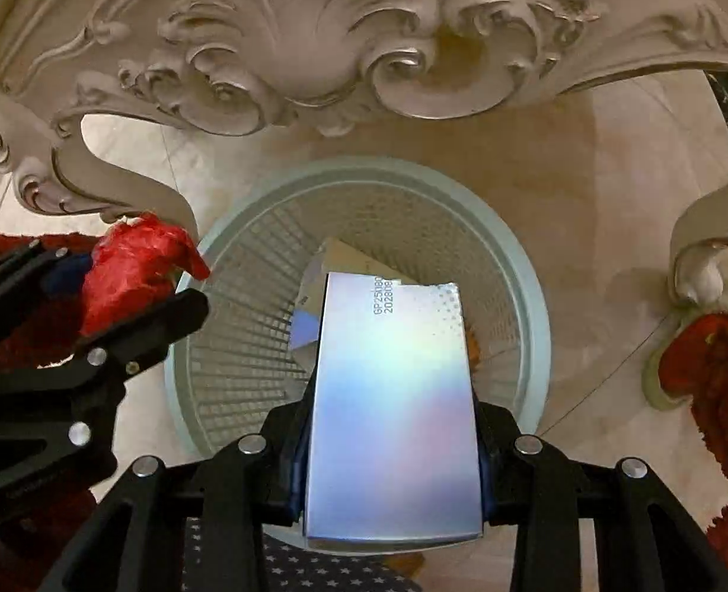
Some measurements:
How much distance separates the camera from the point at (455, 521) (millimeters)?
~63 millimeters
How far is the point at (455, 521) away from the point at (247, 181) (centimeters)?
~57.7 centimeters
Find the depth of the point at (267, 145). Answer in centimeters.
~55.8 centimeters
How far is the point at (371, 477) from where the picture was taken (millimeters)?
~69 millimeters
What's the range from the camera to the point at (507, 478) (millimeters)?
~68 millimeters
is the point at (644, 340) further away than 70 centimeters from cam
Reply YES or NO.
NO
